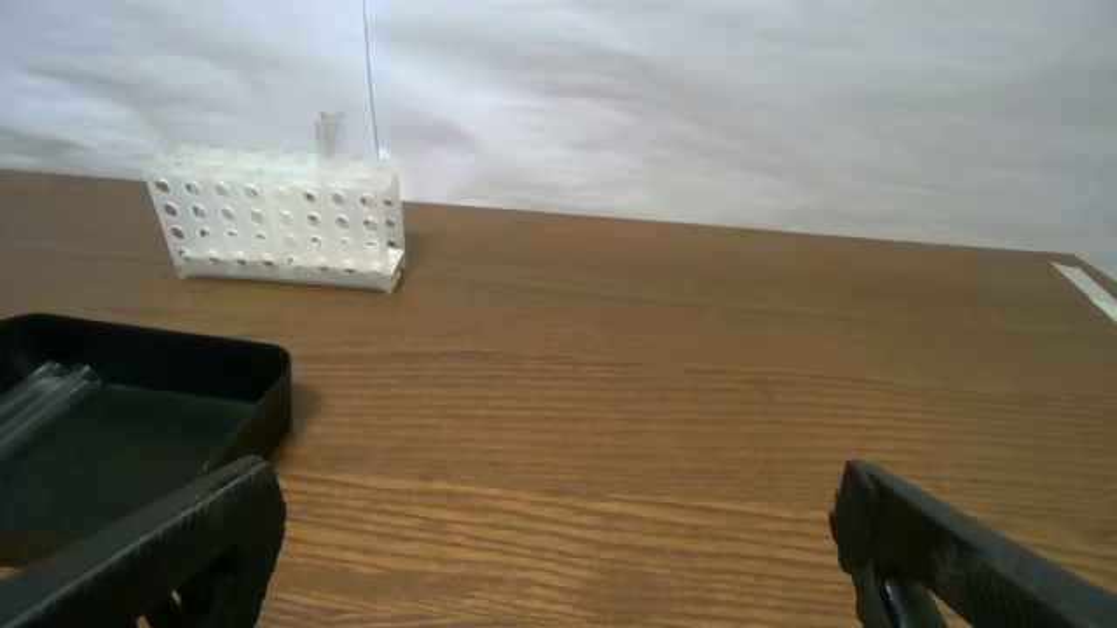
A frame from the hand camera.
Which side of the image, left or right, is farther from the black tray @ (187, 409)? Answer: right
Which way, right or left, is the wrong direction to pan the camera to centre the translucent white rack @ (281, 217)? Answer: right
Say someone nudges the translucent white rack @ (281, 217) straight toward the middle of the picture. Would it slide right or left? Answer: right
